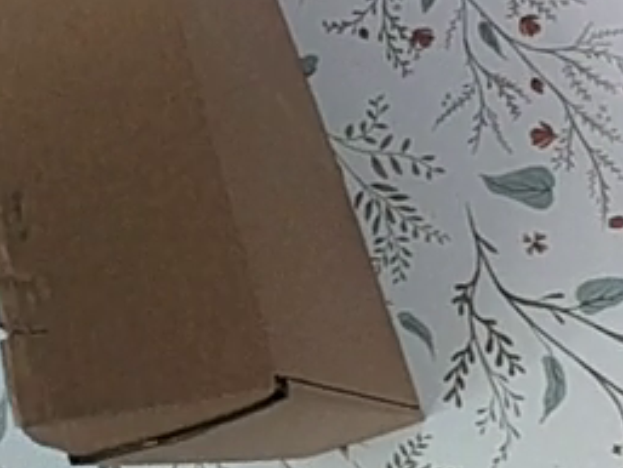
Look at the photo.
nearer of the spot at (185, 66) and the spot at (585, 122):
the spot at (185, 66)
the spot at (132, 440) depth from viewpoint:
19.7cm
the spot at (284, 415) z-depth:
22.4cm
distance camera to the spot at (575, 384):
33.6cm
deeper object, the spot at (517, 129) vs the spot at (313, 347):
the spot at (517, 129)
